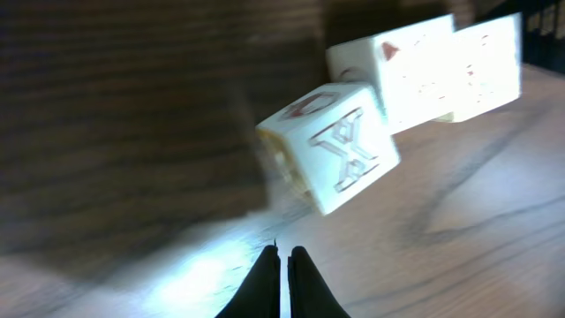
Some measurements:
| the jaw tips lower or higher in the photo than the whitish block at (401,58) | lower |
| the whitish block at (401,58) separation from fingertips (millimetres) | 75 |
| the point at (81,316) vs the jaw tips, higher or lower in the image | lower |
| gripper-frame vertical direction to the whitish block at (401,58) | up |
